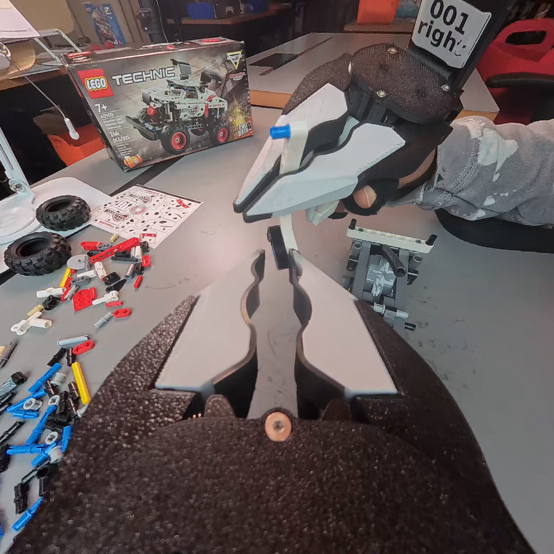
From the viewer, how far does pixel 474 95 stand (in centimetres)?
54.3

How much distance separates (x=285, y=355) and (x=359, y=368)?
0.140 m

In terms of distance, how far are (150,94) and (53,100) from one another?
1592 mm

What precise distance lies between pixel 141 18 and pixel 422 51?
64.4cm

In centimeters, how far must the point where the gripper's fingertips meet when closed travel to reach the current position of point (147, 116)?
38.7

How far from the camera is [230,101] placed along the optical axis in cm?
42.7

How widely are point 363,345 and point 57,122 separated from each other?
8.590ft

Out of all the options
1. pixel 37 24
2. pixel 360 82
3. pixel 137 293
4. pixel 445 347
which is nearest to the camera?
pixel 360 82

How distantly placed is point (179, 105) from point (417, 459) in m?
0.506

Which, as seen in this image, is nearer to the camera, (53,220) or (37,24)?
(53,220)

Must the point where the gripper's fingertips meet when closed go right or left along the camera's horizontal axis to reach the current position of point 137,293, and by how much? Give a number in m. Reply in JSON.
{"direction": "left", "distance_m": 0.147}

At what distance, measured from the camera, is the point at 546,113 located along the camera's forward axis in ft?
2.006

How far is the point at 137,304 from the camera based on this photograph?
237 mm

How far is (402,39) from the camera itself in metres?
1.085

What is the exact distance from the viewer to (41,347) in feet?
0.687

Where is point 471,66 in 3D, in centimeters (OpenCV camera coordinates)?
(12.0, -13.0, 14.3)

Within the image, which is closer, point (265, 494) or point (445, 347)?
point (265, 494)

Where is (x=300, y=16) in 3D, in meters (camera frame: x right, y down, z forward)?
(0.329, -3.601, 3.214)

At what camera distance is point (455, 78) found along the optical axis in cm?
14.9

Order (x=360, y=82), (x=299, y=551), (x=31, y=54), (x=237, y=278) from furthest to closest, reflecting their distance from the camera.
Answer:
(x=31, y=54), (x=360, y=82), (x=237, y=278), (x=299, y=551)

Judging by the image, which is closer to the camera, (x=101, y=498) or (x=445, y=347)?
(x=101, y=498)

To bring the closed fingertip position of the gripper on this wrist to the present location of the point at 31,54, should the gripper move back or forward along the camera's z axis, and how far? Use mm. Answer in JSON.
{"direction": "forward", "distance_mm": 133}

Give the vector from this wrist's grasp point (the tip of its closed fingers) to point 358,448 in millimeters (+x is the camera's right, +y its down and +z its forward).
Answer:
(17, 50, -104)

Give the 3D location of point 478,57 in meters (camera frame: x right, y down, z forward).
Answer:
(0.122, -0.132, 0.140)

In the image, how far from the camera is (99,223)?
12.44 inches

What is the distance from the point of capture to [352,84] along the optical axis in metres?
0.150

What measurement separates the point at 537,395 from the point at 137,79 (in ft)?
1.894
